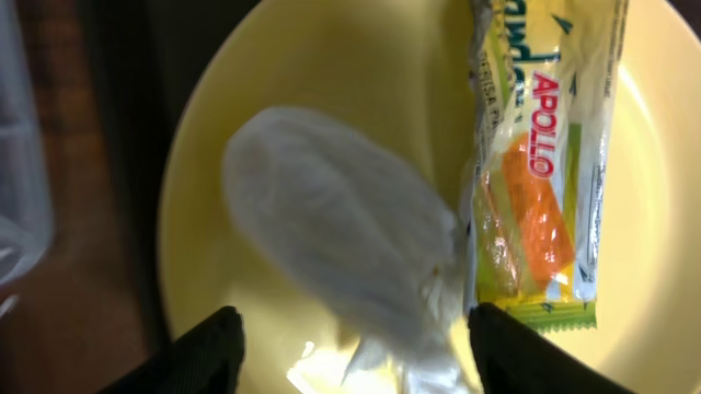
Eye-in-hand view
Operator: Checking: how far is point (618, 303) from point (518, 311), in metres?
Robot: Looks like 0.047 m.
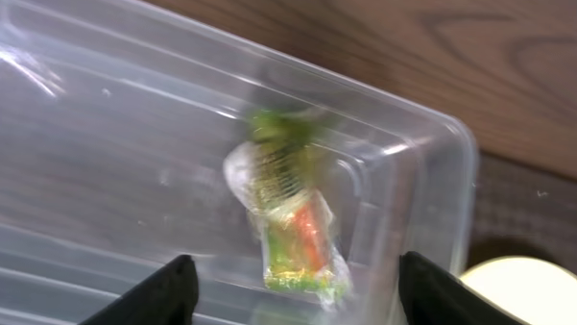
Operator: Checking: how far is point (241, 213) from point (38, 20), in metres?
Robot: Looks like 0.199 m.
